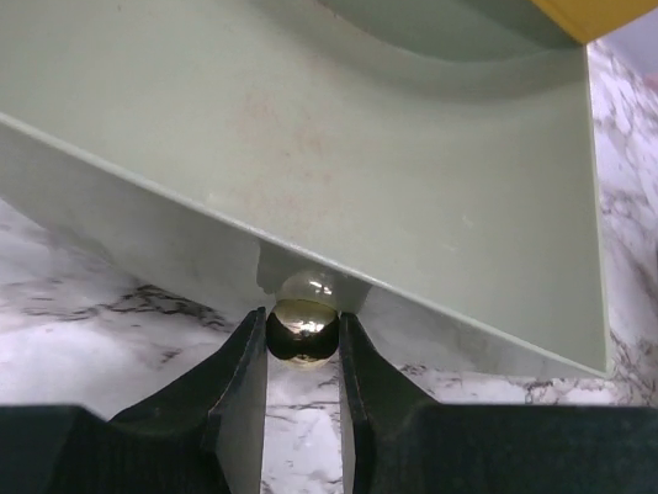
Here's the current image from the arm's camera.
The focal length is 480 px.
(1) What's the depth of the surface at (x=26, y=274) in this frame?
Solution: Approximately 15.4 centimetres.
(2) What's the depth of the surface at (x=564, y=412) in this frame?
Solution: Approximately 3.4 centimetres.
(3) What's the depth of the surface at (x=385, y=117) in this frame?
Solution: Approximately 24.6 centimetres.
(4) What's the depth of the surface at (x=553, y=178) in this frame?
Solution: Approximately 21.2 centimetres.
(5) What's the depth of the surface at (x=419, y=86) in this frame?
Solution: Approximately 25.6 centimetres.
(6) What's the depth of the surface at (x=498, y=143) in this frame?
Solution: Approximately 23.7 centimetres.
